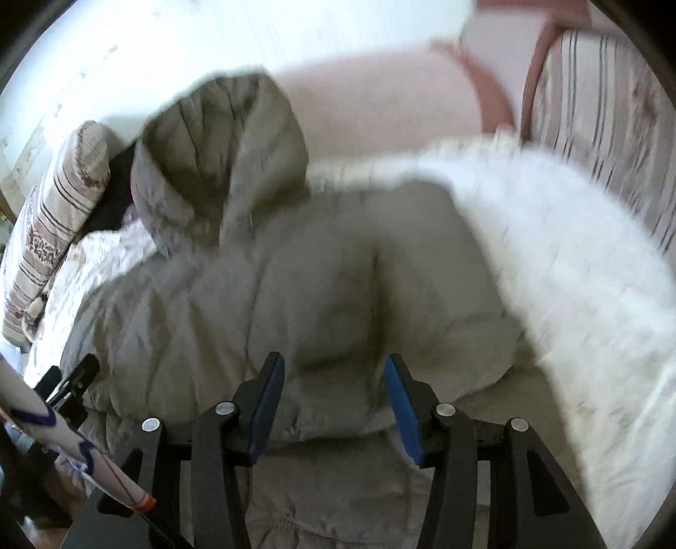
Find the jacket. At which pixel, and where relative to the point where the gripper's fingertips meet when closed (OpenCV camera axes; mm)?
(253, 295), offset (-52, -34, 28)

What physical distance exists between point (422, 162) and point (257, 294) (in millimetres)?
334

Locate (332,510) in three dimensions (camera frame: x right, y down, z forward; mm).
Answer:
(-1, 115, 101)

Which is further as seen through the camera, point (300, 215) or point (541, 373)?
point (300, 215)

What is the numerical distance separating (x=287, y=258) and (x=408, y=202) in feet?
0.352

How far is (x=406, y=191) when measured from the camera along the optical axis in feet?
0.662

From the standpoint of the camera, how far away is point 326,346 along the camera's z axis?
0.425 feet

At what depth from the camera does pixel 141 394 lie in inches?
5.24

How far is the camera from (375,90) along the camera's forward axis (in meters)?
0.327

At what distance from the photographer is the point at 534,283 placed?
183 mm

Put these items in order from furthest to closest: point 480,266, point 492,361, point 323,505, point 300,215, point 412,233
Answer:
point 300,215 → point 412,233 → point 480,266 → point 492,361 → point 323,505

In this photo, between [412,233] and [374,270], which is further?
[412,233]

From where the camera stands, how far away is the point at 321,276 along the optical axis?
152 mm

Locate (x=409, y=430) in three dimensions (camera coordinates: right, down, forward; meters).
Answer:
(0.025, 0.045, 0.074)

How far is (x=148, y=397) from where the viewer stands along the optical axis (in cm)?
13.2

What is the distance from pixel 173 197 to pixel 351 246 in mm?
280

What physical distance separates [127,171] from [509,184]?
76.5 cm

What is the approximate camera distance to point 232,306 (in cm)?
15.9
